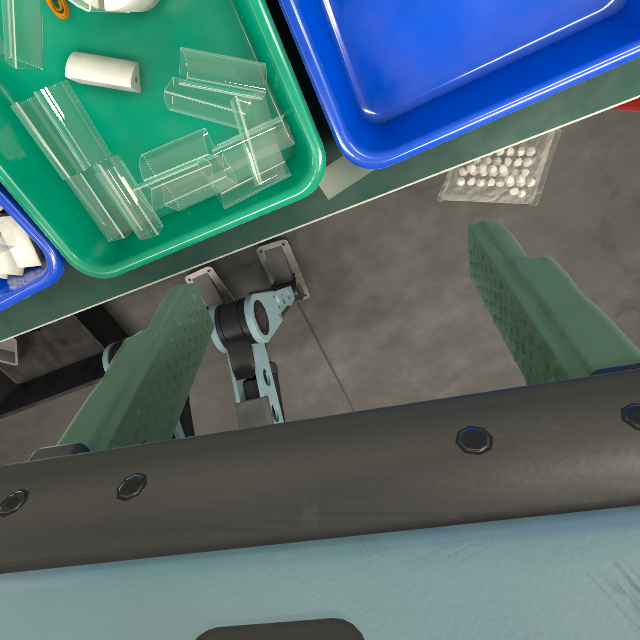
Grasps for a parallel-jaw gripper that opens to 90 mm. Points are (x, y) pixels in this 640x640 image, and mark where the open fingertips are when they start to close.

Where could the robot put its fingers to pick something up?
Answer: [[105, 35], [106, 100]]

